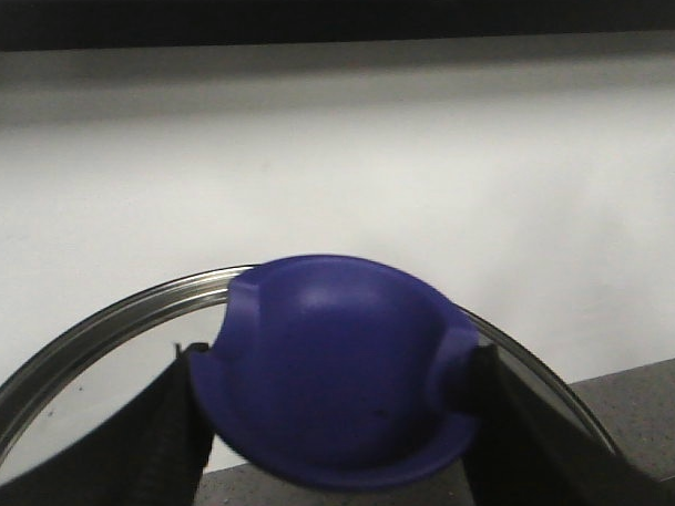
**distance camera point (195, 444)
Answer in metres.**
about 0.079 m

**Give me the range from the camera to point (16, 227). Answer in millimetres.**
about 274 mm

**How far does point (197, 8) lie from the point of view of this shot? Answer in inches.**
about 7.5 in

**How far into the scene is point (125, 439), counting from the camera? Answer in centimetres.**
about 7.7 cm

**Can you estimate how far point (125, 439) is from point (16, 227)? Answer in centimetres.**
about 23.8 cm

